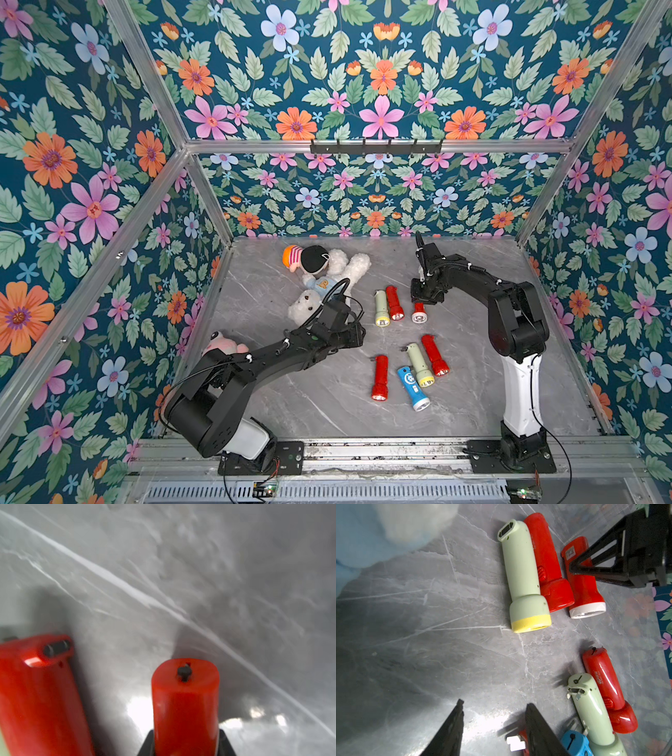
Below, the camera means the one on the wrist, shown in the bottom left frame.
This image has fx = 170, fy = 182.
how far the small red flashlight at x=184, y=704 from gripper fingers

About 0.041 m

